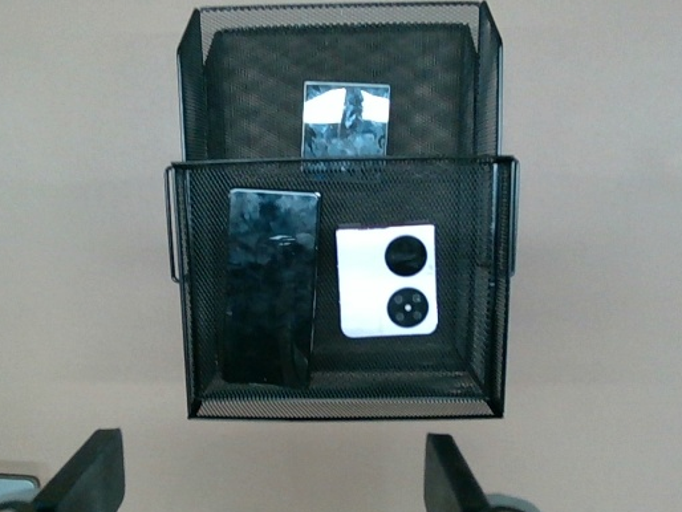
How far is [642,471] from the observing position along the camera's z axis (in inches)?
22.68

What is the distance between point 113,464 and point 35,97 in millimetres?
493

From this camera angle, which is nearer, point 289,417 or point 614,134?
point 289,417

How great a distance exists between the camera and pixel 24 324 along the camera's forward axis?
1.759ft

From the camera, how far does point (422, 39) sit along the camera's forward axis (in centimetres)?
50.5

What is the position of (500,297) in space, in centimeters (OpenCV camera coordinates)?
(12.6, 3.3, 41.3)

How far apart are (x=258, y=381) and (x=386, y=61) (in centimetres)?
32.7

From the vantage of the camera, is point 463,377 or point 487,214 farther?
point 463,377

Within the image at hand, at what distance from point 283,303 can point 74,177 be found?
279 millimetres

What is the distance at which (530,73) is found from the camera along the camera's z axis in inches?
20.26

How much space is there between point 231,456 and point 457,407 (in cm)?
28.3

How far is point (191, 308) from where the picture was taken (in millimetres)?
414

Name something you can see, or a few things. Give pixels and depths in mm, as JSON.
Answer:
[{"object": "flip phone", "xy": [345, 120], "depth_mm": 501}, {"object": "slim black phone", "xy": [272, 284], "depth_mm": 411}]

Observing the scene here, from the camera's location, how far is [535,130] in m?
0.522

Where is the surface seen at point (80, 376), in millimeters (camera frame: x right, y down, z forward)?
(-286, 132, 546)

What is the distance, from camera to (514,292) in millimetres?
545

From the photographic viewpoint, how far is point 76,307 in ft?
1.755

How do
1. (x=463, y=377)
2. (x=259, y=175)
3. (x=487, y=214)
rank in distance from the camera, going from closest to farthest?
(x=259, y=175)
(x=487, y=214)
(x=463, y=377)
